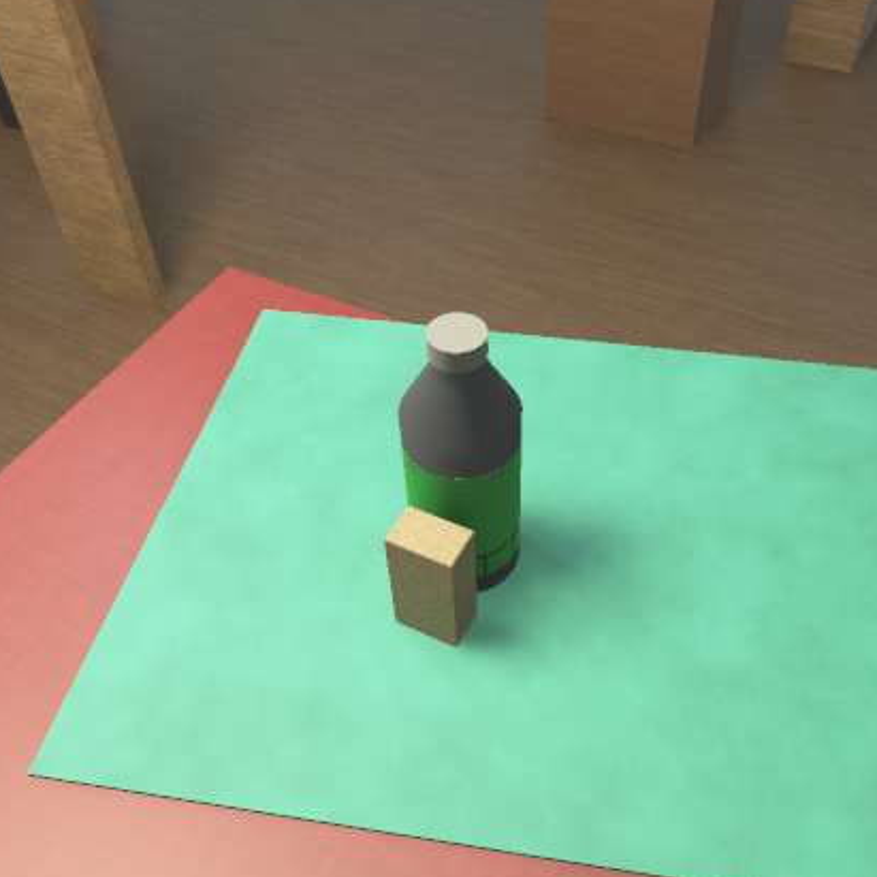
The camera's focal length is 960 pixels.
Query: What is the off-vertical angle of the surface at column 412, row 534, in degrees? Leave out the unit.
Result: 90
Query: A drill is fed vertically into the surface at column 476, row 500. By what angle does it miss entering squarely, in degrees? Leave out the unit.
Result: 90
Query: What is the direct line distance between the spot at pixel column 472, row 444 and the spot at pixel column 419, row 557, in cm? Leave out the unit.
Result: 6.6
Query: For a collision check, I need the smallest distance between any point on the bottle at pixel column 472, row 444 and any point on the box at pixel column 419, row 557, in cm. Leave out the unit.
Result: 0.6
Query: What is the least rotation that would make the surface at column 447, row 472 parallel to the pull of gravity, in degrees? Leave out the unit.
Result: 0
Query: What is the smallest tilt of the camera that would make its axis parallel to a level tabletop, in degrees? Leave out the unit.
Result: 46
